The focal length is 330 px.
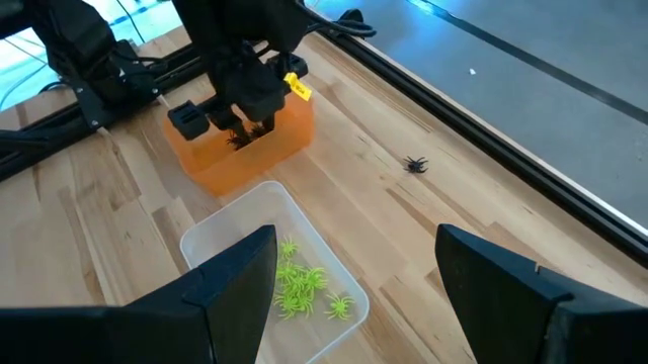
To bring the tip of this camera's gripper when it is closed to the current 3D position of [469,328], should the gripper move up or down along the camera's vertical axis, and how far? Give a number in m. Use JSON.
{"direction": "down", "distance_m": 0.020}

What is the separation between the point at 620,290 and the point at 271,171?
0.422 m

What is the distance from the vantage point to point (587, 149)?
1397 mm

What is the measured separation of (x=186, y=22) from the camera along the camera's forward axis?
1.089ft

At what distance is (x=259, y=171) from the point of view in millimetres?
461

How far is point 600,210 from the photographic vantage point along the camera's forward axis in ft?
1.213

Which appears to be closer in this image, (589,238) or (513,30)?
(589,238)

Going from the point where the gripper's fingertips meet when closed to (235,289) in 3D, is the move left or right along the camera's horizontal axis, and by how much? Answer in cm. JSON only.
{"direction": "left", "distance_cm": 3.1}

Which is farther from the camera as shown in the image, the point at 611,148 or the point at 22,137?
the point at 611,148

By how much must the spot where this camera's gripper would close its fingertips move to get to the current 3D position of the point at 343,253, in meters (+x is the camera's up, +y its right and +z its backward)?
(-0.066, 0.005, -0.282)

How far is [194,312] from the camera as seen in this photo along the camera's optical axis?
0.181 feet

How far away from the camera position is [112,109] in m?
0.545

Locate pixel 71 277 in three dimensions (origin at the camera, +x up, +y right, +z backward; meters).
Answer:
(-0.121, -0.329, -0.413)

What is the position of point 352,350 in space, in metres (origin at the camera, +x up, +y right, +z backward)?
(-0.172, 0.023, -0.334)

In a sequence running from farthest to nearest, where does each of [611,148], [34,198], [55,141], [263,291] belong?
[611,148]
[55,141]
[34,198]
[263,291]

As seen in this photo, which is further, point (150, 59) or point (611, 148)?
point (611, 148)

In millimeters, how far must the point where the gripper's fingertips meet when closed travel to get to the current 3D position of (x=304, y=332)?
280

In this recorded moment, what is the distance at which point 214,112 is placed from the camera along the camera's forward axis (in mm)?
390

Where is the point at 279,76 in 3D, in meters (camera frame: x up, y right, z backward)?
(0.123, -0.059, -0.380)

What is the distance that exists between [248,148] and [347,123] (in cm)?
16.0

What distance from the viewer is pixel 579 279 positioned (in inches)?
13.54

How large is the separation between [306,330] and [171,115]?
28.8cm

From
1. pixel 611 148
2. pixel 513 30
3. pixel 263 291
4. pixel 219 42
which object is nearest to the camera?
pixel 263 291

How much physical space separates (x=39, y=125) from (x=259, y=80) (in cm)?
45.3

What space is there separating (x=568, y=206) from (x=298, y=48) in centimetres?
49.7

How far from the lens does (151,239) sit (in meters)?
0.430

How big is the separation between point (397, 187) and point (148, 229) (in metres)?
0.337
